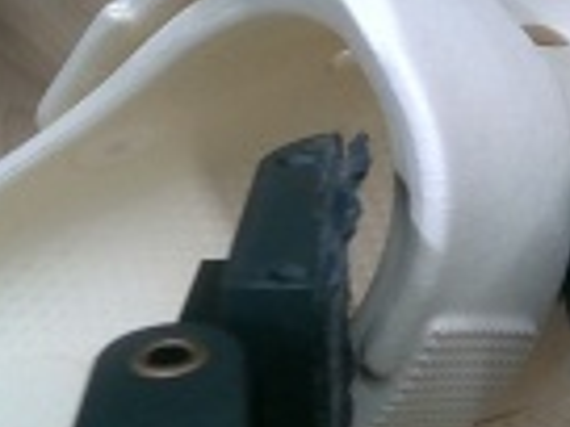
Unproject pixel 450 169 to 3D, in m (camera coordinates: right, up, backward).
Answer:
(0.016, 0.004, -0.088)

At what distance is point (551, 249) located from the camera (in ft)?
0.315

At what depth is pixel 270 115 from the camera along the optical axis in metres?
0.168

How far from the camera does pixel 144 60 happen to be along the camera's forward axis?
0.162 m

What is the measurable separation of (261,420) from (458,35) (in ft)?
0.156

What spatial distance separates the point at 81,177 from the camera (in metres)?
0.175

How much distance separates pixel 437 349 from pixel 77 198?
0.339 feet

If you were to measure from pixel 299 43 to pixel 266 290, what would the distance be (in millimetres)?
82

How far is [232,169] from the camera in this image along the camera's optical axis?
17.5 cm

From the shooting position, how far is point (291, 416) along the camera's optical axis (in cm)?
7.6

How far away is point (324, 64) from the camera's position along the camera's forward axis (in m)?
0.160

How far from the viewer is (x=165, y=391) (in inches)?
2.69

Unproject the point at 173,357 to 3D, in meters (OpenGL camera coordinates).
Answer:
(-0.008, -0.011, -0.074)

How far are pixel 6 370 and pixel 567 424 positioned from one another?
0.353 feet

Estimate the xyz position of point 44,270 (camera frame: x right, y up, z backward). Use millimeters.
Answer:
(-46, -11, -184)

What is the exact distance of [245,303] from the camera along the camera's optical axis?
0.245 feet
